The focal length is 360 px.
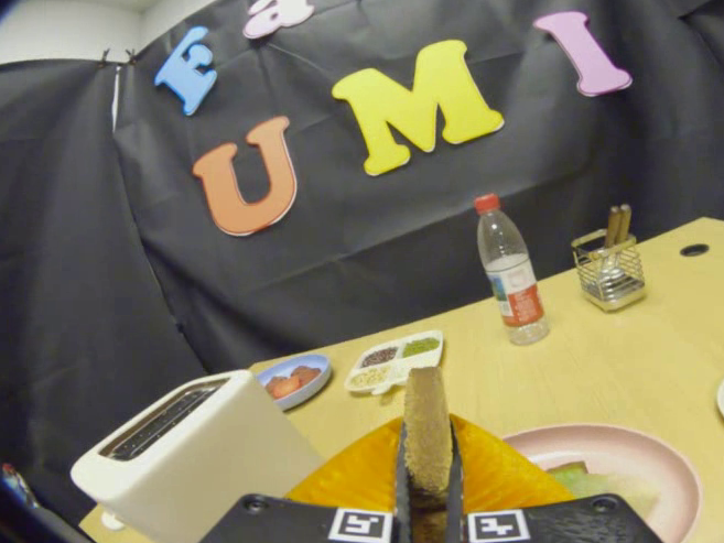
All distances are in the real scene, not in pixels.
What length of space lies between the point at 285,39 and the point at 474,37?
0.523 meters

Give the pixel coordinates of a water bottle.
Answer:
[510, 273]

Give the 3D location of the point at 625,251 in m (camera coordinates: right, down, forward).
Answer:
(0.346, -0.028, 0.377)

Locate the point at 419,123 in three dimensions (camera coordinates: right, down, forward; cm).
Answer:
(11.9, -39.5, 75.6)

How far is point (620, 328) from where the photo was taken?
1.121 ft

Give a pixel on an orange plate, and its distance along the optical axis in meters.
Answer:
(355,474), 0.094 meters

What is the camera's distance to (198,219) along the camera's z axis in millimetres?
920

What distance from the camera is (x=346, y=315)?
88.1 cm

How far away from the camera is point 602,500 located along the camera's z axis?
53mm

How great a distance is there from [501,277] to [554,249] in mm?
418

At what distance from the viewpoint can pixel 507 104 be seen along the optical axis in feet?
2.260

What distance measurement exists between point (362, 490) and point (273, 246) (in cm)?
84.8

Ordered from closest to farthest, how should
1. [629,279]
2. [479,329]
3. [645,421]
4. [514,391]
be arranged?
[645,421]
[514,391]
[629,279]
[479,329]

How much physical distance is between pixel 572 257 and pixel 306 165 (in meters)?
0.692

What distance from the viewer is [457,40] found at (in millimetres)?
679

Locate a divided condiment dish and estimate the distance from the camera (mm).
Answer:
(392,361), 541 mm

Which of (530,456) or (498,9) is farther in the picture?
(498,9)

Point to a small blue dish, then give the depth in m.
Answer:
[294, 378], 0.606 m

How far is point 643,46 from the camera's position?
0.500 m

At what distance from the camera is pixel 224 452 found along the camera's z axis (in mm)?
203

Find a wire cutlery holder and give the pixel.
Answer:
[608, 270]

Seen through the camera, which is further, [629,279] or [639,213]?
[639,213]
